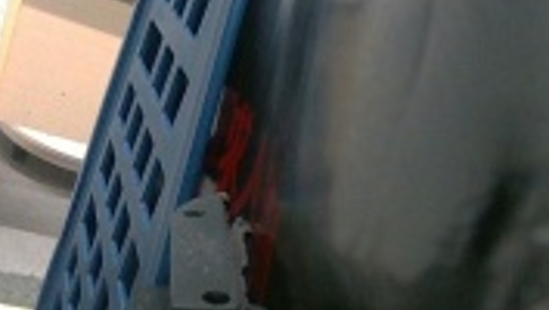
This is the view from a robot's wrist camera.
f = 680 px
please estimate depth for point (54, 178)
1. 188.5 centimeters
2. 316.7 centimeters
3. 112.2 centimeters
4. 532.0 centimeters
1
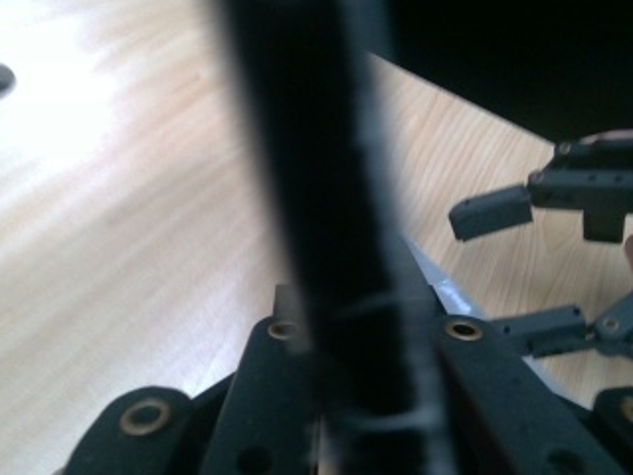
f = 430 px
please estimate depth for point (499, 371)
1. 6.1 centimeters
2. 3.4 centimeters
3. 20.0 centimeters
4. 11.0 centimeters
1
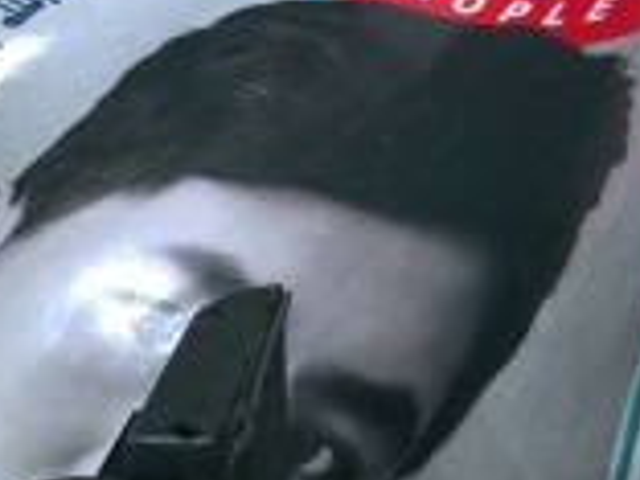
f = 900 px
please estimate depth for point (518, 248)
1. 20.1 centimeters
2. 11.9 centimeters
2
